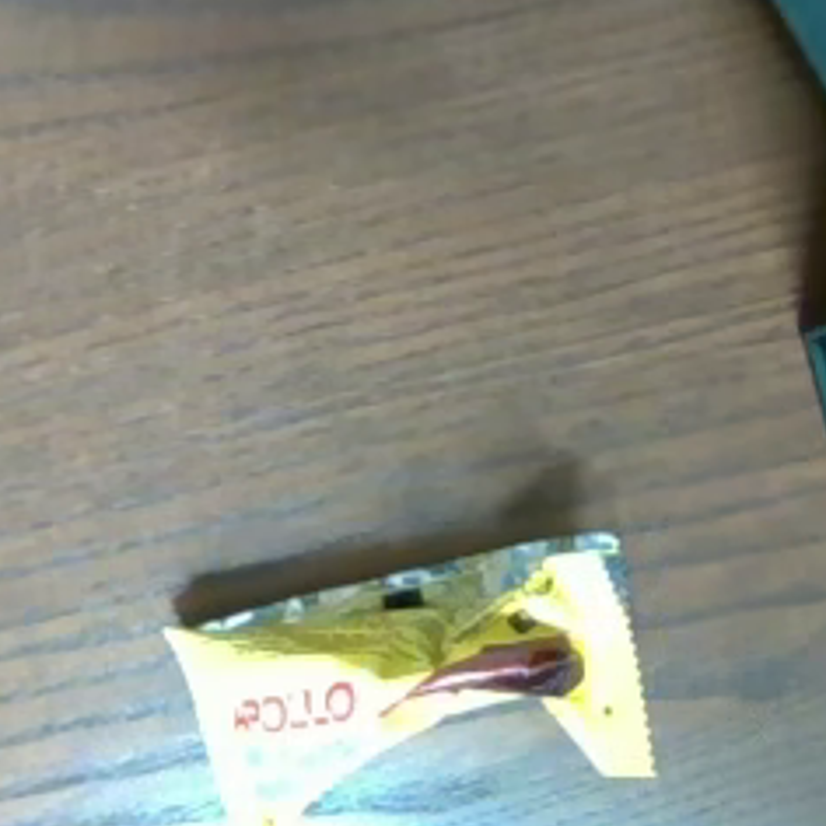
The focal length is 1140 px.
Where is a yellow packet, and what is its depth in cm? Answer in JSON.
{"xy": [323, 673], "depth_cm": 25.1}
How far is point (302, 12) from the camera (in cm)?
31.0
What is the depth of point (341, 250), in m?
0.301
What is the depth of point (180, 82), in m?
0.305
